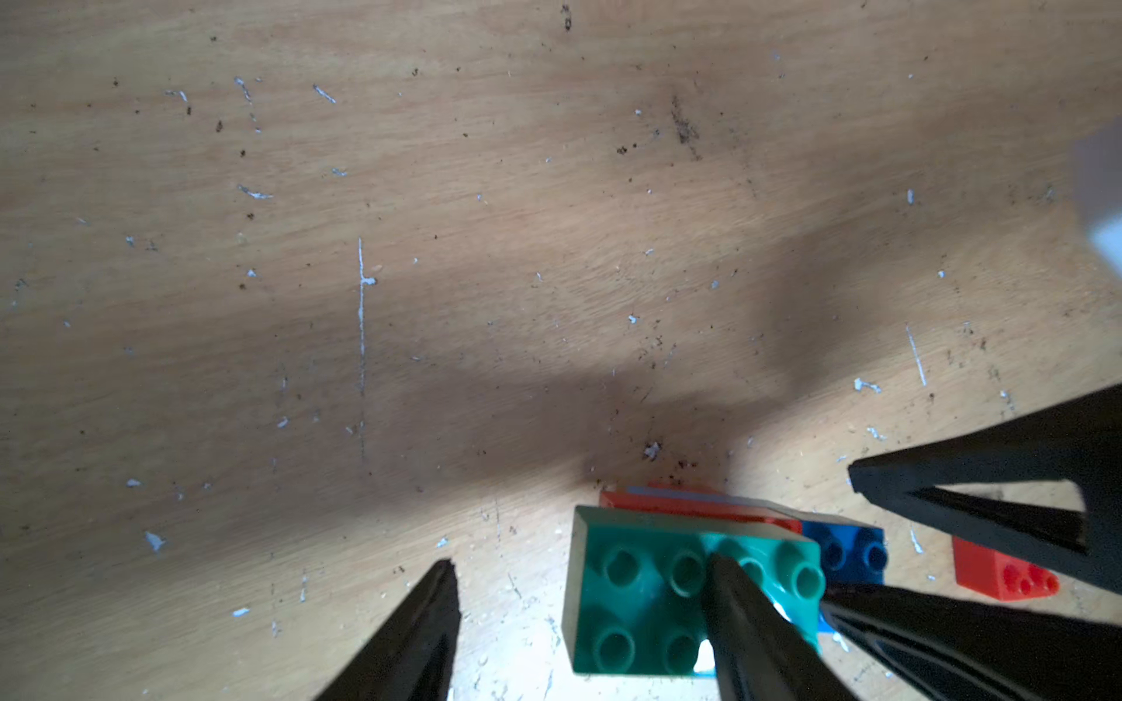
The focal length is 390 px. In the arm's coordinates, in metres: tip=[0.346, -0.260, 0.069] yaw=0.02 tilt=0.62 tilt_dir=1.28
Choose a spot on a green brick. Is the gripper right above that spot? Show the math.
Green brick: at (633, 621)
Going straight down, the gripper lands at: (574, 577)
Gap right in the picture ≈ 0.010 m
Gap up in the picture ≈ -0.004 m
Picture right, in the arm's axes = (cos(yaw), sin(yaw)) = (cos(0.02), sin(0.02)) = (1.000, 0.020)
Picture up, in the arm's axes = (-sin(yaw), cos(yaw)) = (-0.020, 1.000)
Move = gap right · picture right + gap up · picture up = 0.010 · (1.000, 0.020) + (-0.004) · (-0.020, 1.000) = (0.010, -0.004) m
New position = tip + move = (0.346, -0.260) + (0.010, -0.004) = (0.356, -0.264) m
Length of the move = √(0.010² + (-0.004)²) = 0.011 m
Lined up (within 0.02 m)? 0.011 < 0.02, so yes
